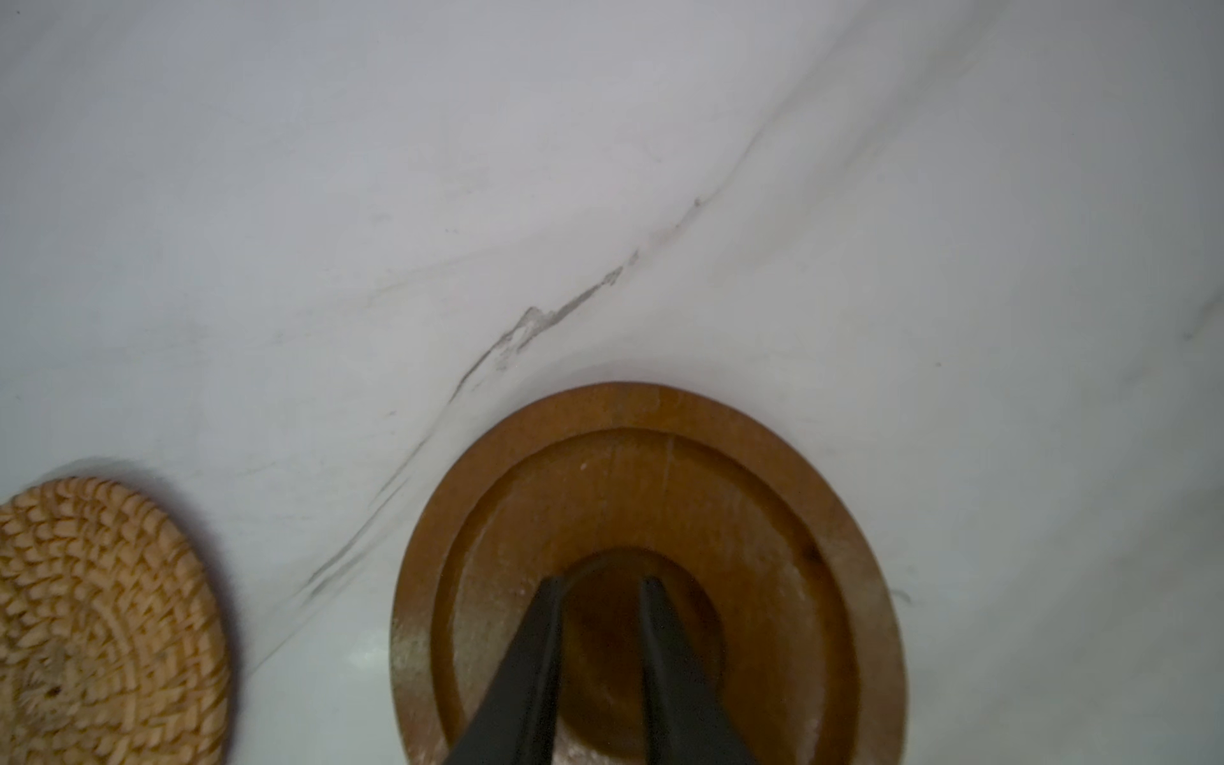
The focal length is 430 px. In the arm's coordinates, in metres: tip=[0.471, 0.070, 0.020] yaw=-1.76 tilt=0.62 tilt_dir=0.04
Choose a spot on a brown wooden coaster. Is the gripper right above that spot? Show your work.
Brown wooden coaster: at (649, 490)
Spot straight below the gripper: (600, 610)
Offset right in the picture ≈ 0.012 m
Offset up in the picture ≈ 0.025 m
Picture right, in the arm's axes = (cos(yaw), sin(yaw)) = (cos(-1.76), sin(-1.76)) = (-0.188, -0.982)
Picture up, in the arm's axes = (-sin(yaw), cos(yaw)) = (0.982, -0.188)
Move = offset right × picture right + offset up × picture up = 0.012 × (-0.188, -0.982) + 0.025 × (0.982, -0.188) = (0.022, -0.016) m
New position = tip + move = (0.471, 0.070) + (0.022, -0.016) = (0.493, 0.054) m
Distance to move = √(0.022² + (-0.016)²) = 0.027 m
Lined up (within 0.02 m)? 0.027 ≥ 0.02, so no
